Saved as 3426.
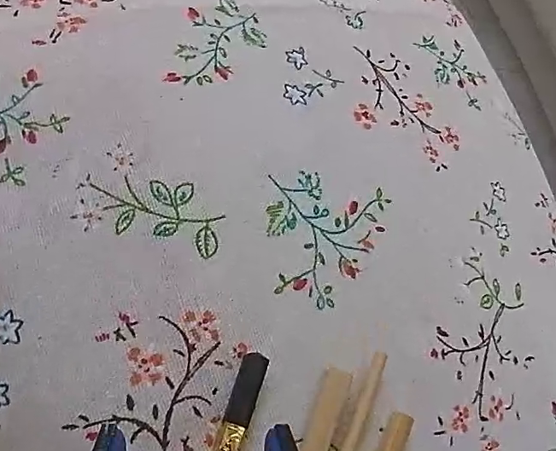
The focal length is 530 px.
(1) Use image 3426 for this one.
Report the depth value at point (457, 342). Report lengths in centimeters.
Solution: about 18.3 cm
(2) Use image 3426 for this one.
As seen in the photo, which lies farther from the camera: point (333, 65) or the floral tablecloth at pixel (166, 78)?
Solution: point (333, 65)
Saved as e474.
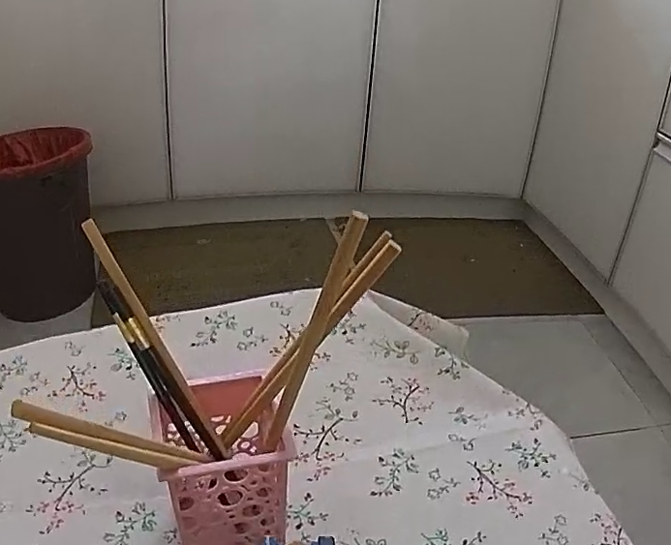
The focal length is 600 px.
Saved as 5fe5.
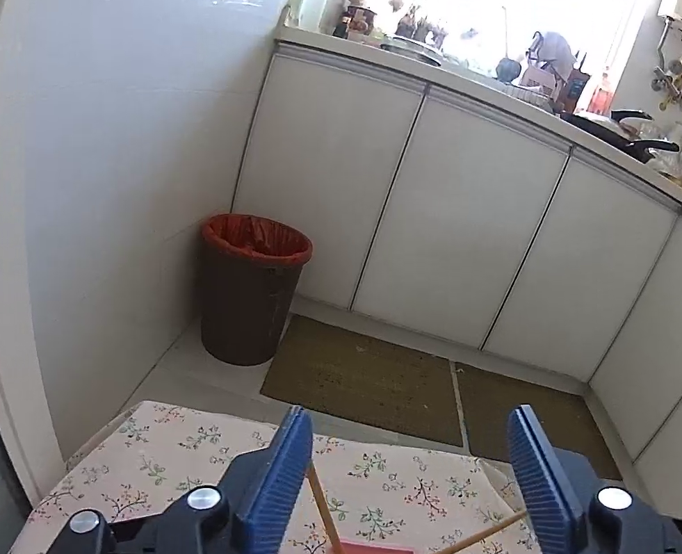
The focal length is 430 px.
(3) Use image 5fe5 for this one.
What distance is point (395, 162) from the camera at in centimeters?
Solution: about 103.4 cm
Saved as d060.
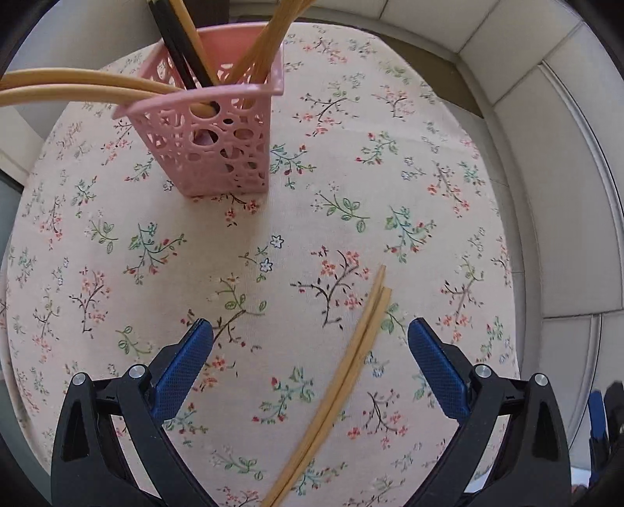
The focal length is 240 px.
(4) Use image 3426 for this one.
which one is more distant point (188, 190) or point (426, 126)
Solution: point (426, 126)
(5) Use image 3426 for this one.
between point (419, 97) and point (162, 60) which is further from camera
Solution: point (419, 97)
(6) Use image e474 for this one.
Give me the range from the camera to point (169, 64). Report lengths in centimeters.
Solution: about 107.1 cm
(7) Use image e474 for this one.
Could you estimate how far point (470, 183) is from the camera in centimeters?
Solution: about 136.1 cm
